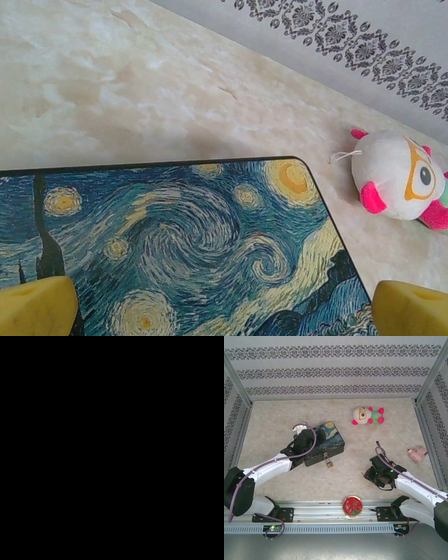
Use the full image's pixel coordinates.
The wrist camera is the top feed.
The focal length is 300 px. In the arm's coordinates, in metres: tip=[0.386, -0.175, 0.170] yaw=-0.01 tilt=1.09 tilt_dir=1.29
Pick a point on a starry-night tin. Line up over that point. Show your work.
Starry-night tin: pixel (198, 229)
Going straight down, the gripper lands at: (159, 322)
Offset right in the picture ≈ 0.016 m
Offset up in the picture ≈ 0.053 m
Picture right, in the arm's axes = (cos(yaw), sin(yaw)) = (cos(-0.01), sin(-0.01)) = (1.000, -0.010)
Picture up, in the arm's axes = (-sin(yaw), cos(yaw)) = (0.010, 1.000)
Move = offset right × picture right + offset up × picture up = 0.016 × (1.000, -0.010) + 0.053 × (0.010, 1.000) = (0.017, 0.053) m
Goal = tip + move = (0.386, -0.175) + (0.017, 0.053) = (0.403, -0.122) m
Length of the move = √(0.017² + 0.053²) = 0.056 m
Lined up before the move (within 0.02 m)? 0.056 ≥ 0.02, so no
